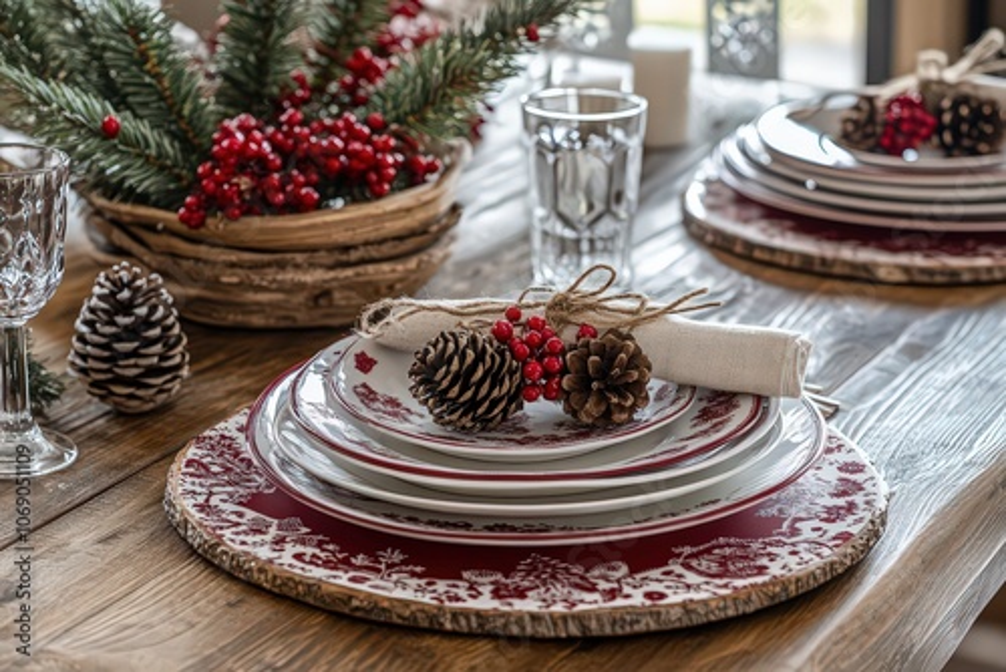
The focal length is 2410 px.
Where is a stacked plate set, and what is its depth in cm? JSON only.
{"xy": [520, 459], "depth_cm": 115.3}
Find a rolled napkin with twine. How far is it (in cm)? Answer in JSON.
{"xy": [632, 314], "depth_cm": 123.3}
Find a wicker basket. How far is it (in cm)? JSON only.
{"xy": [288, 256], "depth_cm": 141.5}
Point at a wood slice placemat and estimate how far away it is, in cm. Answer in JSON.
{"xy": [522, 574], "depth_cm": 111.5}
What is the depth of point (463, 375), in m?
1.172
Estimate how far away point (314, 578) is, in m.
1.111
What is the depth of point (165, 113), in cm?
145.2
